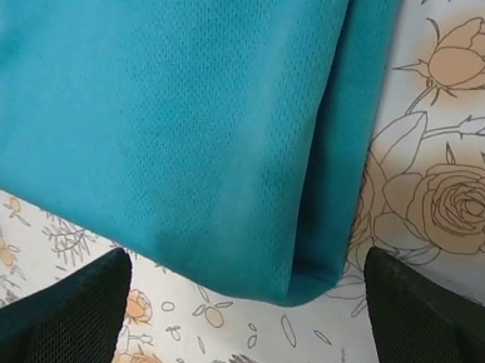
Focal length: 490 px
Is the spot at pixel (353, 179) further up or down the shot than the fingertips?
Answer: The spot at pixel (353, 179) is further up in the shot.
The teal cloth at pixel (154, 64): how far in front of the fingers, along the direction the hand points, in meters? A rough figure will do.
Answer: 0.05 meters.
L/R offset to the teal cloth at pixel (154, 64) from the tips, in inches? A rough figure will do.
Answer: Left: 1 inch.
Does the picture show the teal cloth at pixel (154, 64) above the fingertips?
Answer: Yes.
